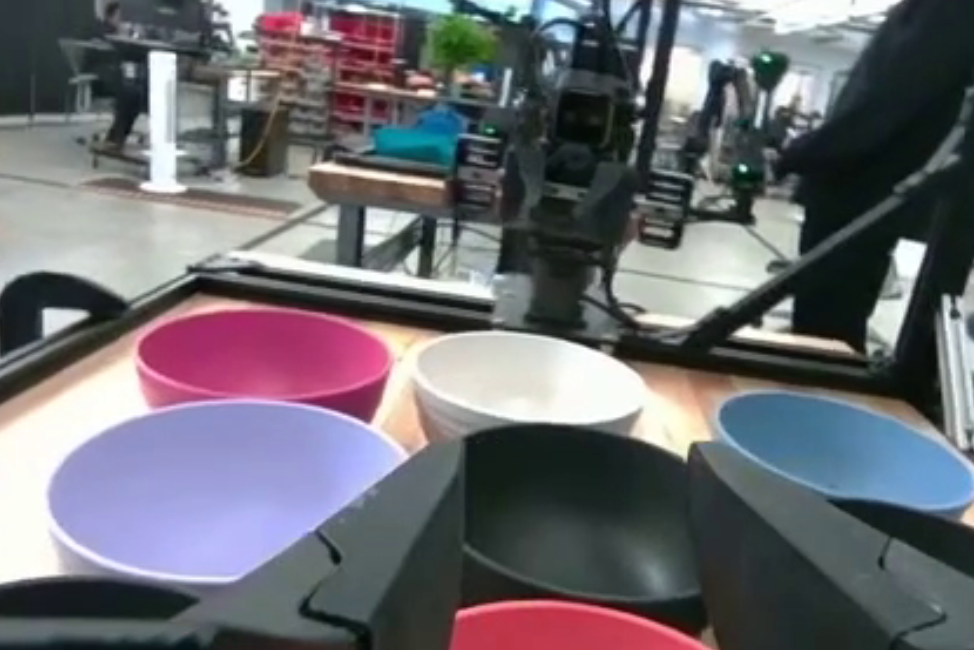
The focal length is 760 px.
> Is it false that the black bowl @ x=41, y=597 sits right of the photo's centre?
Yes
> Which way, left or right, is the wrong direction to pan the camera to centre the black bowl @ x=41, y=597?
Right
